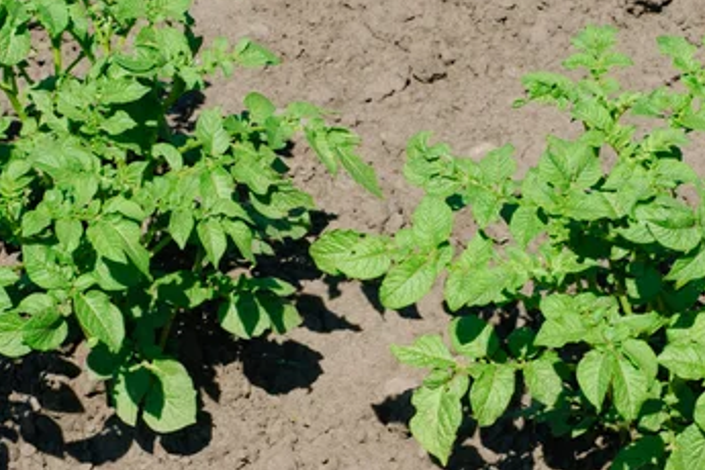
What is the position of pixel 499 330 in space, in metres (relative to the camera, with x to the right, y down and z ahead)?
(0.51, 0.33, 4.42)

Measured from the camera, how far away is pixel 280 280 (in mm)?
4235

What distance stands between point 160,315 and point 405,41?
1.67 meters

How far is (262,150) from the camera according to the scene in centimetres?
381

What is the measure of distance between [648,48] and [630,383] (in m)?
2.17

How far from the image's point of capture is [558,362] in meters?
3.61

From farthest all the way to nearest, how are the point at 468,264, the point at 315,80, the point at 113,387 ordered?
the point at 315,80
the point at 113,387
the point at 468,264

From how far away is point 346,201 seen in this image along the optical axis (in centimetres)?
474

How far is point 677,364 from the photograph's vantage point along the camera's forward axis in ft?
10.7

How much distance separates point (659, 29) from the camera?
200 inches

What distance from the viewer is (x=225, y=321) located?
13.2 feet

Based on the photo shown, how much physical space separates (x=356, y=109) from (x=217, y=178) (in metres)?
1.46

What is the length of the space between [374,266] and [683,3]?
233 centimetres

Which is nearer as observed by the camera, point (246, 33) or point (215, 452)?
point (215, 452)

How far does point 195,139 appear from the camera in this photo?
153 inches

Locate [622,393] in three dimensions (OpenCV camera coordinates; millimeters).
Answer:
(694, 407, 3242)

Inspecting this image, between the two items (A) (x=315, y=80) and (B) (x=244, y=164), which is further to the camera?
(A) (x=315, y=80)

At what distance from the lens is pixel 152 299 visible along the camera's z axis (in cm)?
396

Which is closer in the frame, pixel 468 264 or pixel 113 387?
pixel 468 264

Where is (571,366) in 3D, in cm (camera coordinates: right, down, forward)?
(64, 38, 367)

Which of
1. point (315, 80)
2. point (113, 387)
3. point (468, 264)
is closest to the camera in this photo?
point (468, 264)

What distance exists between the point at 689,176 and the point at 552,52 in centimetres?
172

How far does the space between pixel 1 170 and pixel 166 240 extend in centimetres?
54
